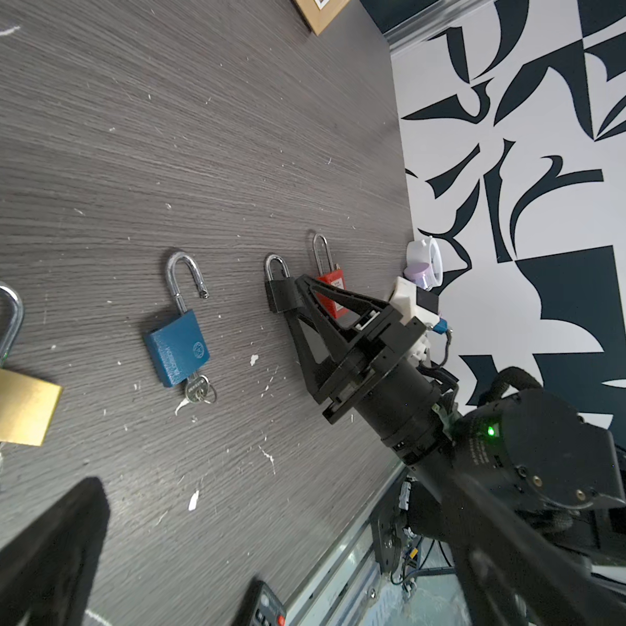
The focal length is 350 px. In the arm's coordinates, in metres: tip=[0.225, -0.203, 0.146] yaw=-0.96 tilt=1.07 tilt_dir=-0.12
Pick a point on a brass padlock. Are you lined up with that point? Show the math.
Brass padlock: at (10, 402)
Going straight down, the gripper lands at: (268, 501)
Gap right in the image ≈ -0.028 m
Gap up in the image ≈ 0.023 m
Image right, in the arm's axes = (cos(yaw), sin(yaw)) = (cos(-0.96), sin(-0.96)) = (0.574, -0.819)
Image up, in the arm's axes = (-sin(yaw), cos(yaw)) = (0.819, 0.574)
Move = gap right × image right + gap up × image up = -0.028 × (0.574, -0.819) + 0.023 × (0.819, 0.574) = (0.003, 0.036) m
Goal = tip + move = (0.225, -0.203) + (0.003, 0.036) = (0.228, -0.167) m
Distance to move = √(0.003² + 0.036²) = 0.036 m
Lined up (within 0.02 m)? 0.036 ≥ 0.02, so no
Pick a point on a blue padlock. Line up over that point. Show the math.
Blue padlock: at (177, 346)
Going straight down, the gripper lands at: (268, 501)
Gap right in the image ≈ 0.054 m, ignoring height (the point only appears left of the landing spot because of the viewpoint)
Gap up in the image ≈ 0.053 m
Image right, in the arm's axes = (cos(yaw), sin(yaw)) = (cos(-0.96), sin(-0.96)) = (0.574, -0.819)
Image up, in the arm's axes = (-sin(yaw), cos(yaw)) = (0.819, 0.574)
Move = gap right × image right + gap up × image up = 0.054 × (0.574, -0.819) + 0.053 × (0.819, 0.574) = (0.074, -0.014) m
Goal = tip + move = (0.225, -0.203) + (0.074, -0.014) = (0.299, -0.217) m
Distance to move = √(0.074² + (-0.014)²) = 0.075 m
Lined up before the move (within 0.02 m)? 0.075 ≥ 0.02, so no
